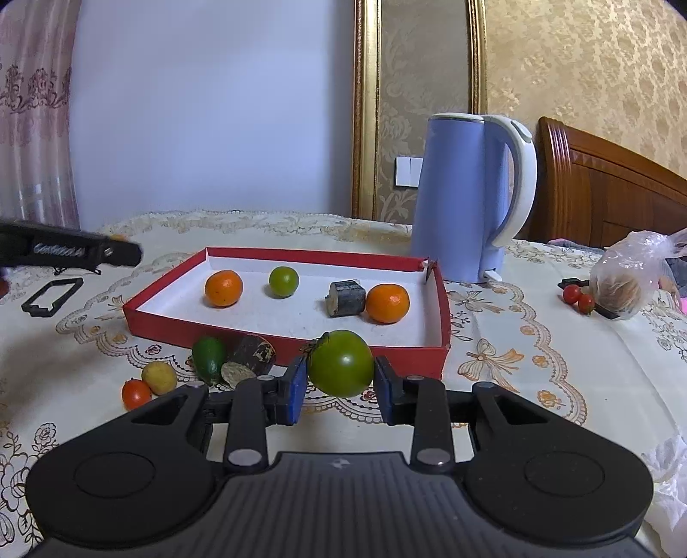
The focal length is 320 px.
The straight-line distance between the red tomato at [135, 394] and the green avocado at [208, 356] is 0.067 m.
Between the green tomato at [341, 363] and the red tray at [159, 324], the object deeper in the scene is the red tray.
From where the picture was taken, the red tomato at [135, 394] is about 0.193 m away.
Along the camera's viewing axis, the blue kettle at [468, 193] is 0.380 m out.
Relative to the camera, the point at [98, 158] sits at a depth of 0.978 m.
